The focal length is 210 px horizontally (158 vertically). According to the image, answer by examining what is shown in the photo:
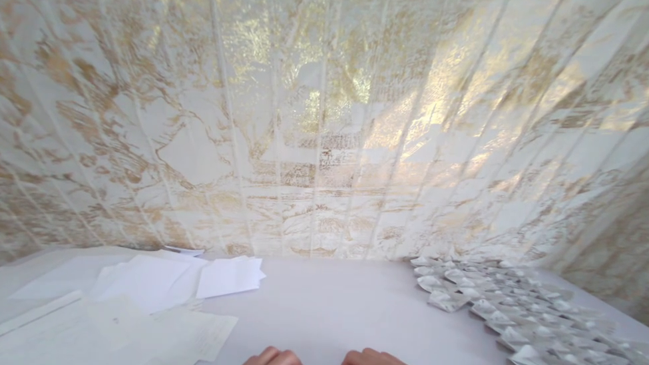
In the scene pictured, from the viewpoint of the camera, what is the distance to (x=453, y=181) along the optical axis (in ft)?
1.30

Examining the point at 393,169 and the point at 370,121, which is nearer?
the point at 370,121

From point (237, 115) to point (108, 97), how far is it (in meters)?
0.18

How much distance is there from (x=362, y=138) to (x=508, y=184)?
33.2 cm

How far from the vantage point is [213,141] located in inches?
13.40

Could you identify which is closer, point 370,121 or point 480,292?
point 370,121

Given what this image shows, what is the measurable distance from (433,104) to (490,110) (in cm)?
9.6

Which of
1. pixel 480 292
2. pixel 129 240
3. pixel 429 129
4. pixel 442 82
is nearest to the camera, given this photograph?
pixel 442 82

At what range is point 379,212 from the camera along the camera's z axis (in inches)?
16.34

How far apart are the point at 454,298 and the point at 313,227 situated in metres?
0.33

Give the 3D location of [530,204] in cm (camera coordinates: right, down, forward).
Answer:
(43.6, 6.5, 44.5)

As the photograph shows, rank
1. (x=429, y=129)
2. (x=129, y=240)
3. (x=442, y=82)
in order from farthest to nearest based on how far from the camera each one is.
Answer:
(x=129, y=240), (x=429, y=129), (x=442, y=82)

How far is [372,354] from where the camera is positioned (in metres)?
0.21

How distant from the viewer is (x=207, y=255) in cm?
45.3

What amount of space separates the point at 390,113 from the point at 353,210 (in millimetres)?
221

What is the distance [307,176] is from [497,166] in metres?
0.35

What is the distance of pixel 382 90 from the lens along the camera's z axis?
1.025 feet

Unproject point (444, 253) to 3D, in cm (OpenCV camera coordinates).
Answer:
(30.1, 23.7, 49.6)

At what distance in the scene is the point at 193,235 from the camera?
43.0 centimetres

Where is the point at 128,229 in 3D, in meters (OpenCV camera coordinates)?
(-0.415, 0.131, 0.420)

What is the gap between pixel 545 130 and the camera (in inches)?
14.79

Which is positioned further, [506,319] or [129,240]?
[129,240]

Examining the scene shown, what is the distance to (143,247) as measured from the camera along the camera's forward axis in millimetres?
449
